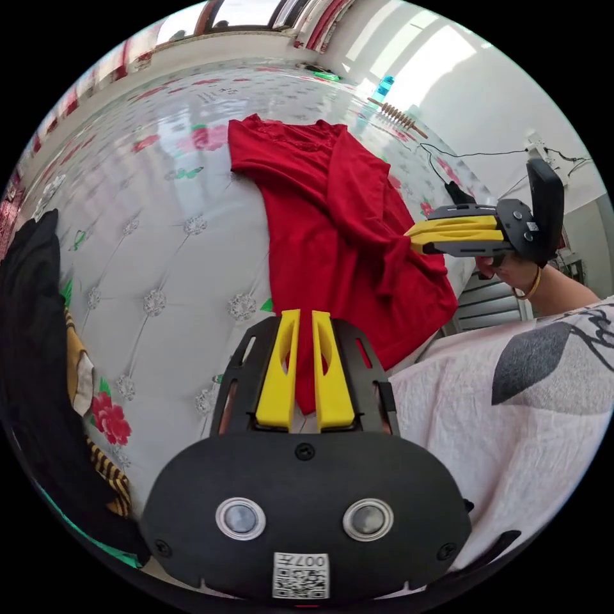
measured depth of the red thermal shirt at x=332, y=243:
0.275 m.
distance camera to the spot at pixel x=274, y=272:
0.246 m.
estimated 3D distance, the red thermal shirt at x=332, y=243 to the spot at pixel x=290, y=259:
0.079 m.
